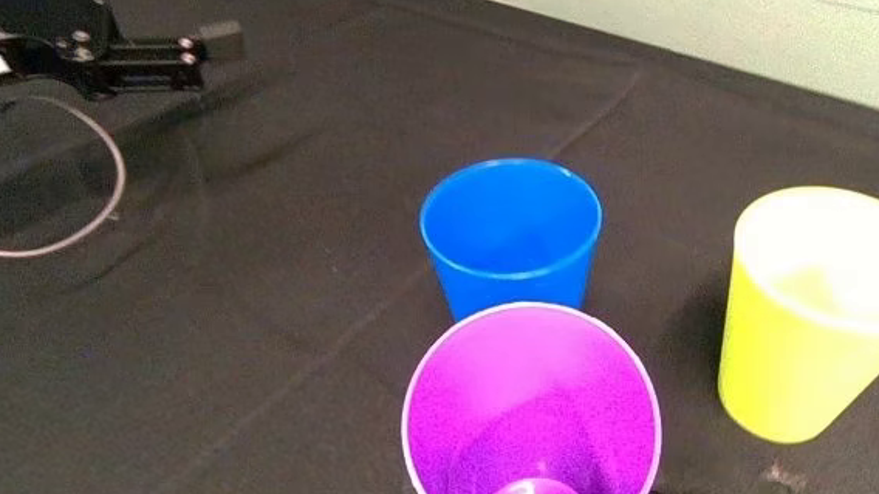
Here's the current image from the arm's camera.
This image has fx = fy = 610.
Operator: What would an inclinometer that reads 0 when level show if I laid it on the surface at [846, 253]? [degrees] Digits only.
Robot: 82
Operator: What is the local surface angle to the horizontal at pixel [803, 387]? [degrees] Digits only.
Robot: 81
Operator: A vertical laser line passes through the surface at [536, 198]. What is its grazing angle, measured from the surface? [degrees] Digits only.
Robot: 8
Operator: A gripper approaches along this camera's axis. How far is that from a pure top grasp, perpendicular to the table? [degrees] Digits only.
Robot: 47
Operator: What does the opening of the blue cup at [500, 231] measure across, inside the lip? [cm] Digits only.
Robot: 6.2
